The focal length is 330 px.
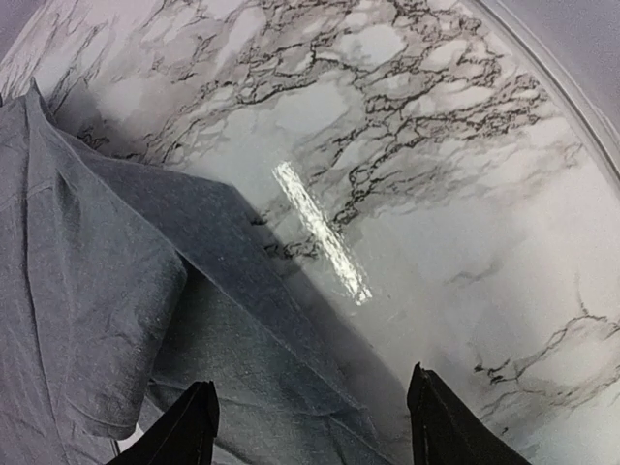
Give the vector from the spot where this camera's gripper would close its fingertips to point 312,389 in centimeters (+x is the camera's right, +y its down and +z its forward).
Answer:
(0.3, 1.7, 3.8)

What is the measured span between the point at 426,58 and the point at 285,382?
0.155m

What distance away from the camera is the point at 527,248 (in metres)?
0.112

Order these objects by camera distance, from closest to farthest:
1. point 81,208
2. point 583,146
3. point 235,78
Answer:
1. point 583,146
2. point 235,78
3. point 81,208

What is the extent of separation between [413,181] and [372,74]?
5.1 cm

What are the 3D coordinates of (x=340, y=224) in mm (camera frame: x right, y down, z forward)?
(16, -2, 134)

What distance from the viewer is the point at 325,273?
0.135 metres

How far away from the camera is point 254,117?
148 mm

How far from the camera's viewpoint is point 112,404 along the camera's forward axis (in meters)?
0.114

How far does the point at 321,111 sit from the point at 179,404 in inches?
4.84

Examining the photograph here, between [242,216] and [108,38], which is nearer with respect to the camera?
[242,216]

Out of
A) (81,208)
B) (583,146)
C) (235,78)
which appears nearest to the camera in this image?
(583,146)

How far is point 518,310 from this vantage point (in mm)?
111

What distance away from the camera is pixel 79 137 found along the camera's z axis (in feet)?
0.616

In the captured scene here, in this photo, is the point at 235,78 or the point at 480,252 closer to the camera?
the point at 480,252

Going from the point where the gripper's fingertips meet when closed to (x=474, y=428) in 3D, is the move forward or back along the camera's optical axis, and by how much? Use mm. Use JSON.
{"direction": "back", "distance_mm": 33}

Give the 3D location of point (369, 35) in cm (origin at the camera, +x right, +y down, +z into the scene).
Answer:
(3.1, -9.0, 13.4)

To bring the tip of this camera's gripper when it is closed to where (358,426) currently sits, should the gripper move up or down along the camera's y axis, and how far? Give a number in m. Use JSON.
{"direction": "down", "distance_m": 0.033}

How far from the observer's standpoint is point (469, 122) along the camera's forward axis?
12.1 cm

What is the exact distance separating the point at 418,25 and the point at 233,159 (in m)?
0.108

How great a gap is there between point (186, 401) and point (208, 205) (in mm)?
85

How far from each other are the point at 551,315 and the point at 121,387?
181 mm

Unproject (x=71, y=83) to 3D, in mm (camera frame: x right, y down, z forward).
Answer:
(-179, -113, 199)

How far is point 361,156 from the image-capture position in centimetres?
13.3

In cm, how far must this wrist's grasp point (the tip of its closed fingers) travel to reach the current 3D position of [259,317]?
4.1

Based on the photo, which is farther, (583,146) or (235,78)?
(235,78)

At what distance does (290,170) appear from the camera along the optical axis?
0.465 ft
